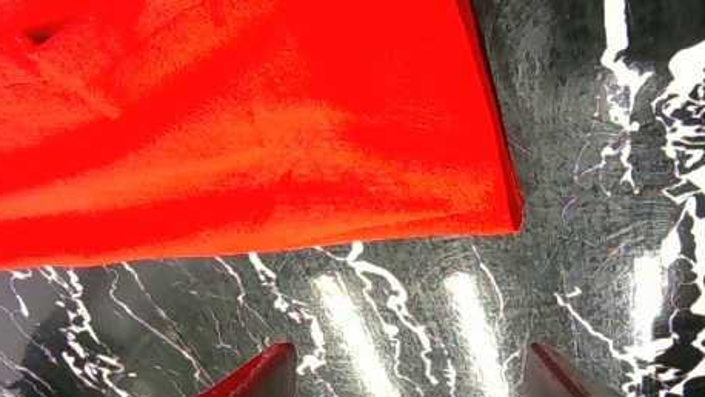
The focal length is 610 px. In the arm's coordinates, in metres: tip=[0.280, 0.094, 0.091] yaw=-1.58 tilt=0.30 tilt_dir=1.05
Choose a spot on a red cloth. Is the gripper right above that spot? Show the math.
Red cloth: pixel (154, 79)
Where the gripper would land: (466, 195)
Offset right in the picture ≈ -0.107 m
Offset up in the picture ≈ 0.030 m
Picture right, in the arm's axes = (cos(yaw), sin(yaw)) = (cos(-1.58), sin(-1.58)) = (-0.009, -1.000)
Picture up, in the arm's axes = (-sin(yaw), cos(yaw)) = (1.000, -0.009)
Move = offset right × picture right + offset up × picture up = -0.107 × (-0.009, -1.000) + 0.030 × (1.000, -0.009) = (0.031, 0.107) m
Goal = tip + move = (0.280, 0.094) + (0.031, 0.107) = (0.311, 0.201) m
Distance to move = √(0.031² + 0.107²) = 0.111 m
Lined up (within 0.02 m)? 0.111 ≥ 0.02, so no
